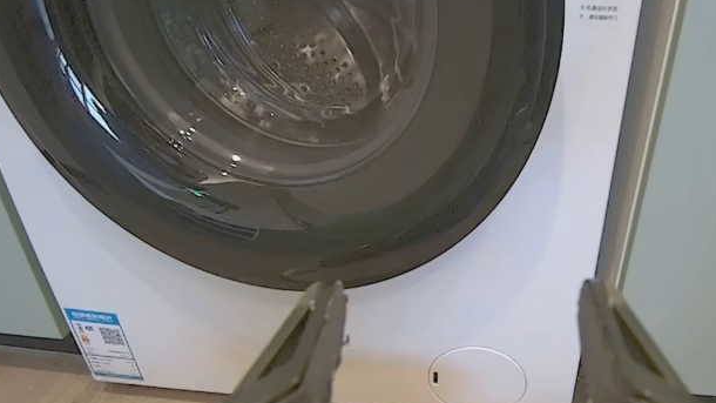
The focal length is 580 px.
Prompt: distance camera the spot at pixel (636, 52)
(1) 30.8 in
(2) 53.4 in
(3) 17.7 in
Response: 3

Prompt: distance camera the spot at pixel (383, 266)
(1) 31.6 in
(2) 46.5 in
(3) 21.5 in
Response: 3

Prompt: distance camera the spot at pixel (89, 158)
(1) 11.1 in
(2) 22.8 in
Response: 2

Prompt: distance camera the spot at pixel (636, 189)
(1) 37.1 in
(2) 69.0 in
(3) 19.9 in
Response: 3

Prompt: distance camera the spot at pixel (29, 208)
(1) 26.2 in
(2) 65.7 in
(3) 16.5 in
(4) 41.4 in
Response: 1

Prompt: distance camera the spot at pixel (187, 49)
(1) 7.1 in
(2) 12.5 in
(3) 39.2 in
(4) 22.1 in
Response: 4

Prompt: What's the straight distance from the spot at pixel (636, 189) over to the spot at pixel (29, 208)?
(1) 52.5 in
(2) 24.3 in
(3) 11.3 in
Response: 2

